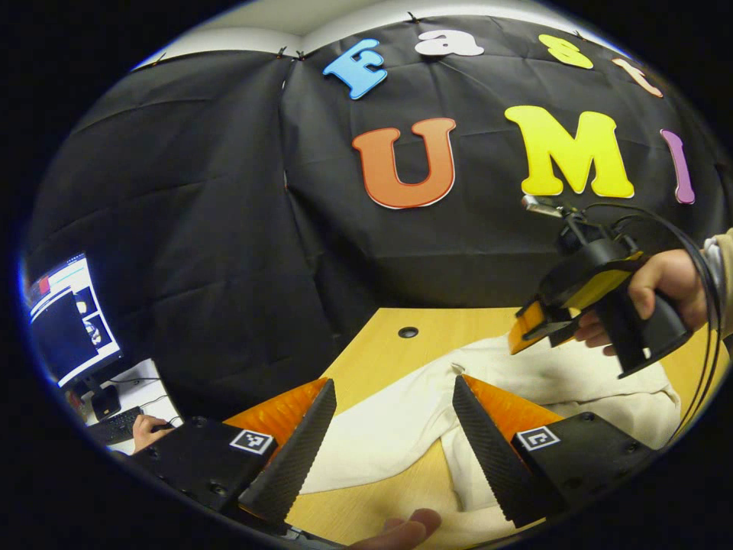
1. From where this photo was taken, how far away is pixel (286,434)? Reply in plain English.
Maybe 7.8 centimeters.
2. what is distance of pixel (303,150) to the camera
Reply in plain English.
The camera is 66.8 centimeters from pixel (303,150).
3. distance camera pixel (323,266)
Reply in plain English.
I'd say 82.5 centimeters.
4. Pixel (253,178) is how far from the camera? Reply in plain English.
About 65.9 centimeters from the camera.
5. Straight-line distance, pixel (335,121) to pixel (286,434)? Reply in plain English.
Around 84.2 centimeters, point to point.
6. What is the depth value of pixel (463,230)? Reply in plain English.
About 58.4 centimeters from the camera.
